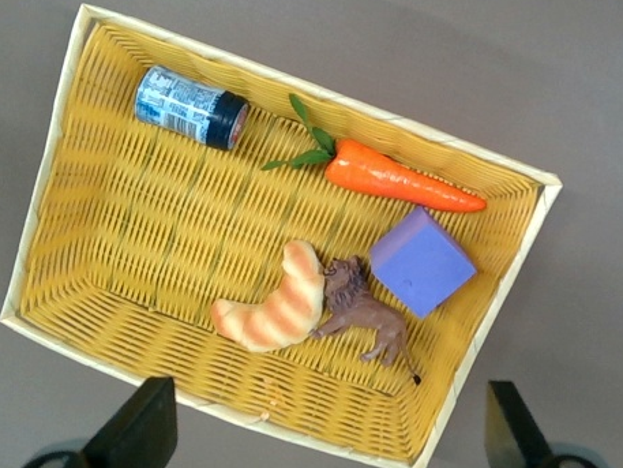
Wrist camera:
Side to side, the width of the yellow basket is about 38.5 cm.
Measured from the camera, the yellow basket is 48.7 cm away.
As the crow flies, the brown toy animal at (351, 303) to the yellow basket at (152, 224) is 19.8 cm.
